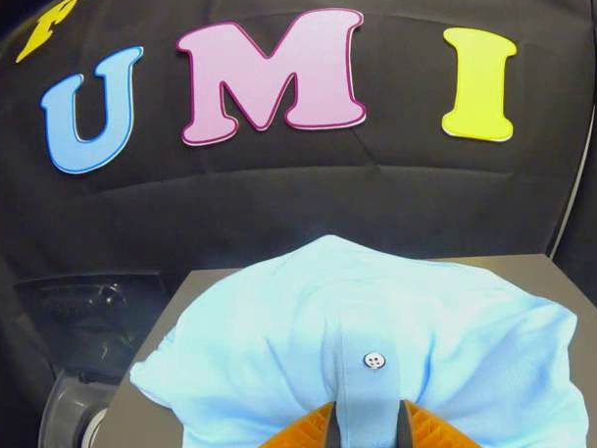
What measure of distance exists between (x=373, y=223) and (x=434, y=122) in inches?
10.88

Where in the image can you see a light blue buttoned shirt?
(365, 335)

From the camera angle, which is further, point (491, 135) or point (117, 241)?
point (117, 241)

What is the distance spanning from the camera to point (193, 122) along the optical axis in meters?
0.610

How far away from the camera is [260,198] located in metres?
0.666

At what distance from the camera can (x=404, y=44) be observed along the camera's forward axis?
1.687 ft

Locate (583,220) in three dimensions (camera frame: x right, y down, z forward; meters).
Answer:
(0.712, -0.053, 0.587)

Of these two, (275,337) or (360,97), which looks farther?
(360,97)

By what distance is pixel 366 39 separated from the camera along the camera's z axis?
1.704 ft

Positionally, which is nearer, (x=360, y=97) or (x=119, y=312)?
(x=119, y=312)

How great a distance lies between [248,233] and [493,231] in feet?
1.861

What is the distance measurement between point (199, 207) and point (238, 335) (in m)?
0.542

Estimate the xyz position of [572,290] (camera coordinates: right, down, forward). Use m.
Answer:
(0.243, 0.058, 0.204)

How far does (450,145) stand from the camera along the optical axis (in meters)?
0.589

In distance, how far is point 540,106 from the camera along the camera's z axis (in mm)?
522

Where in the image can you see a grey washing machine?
[72,424]

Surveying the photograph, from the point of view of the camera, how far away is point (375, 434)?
10.0 cm

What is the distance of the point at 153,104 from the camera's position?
59.1 centimetres

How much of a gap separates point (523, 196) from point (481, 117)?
0.245 metres
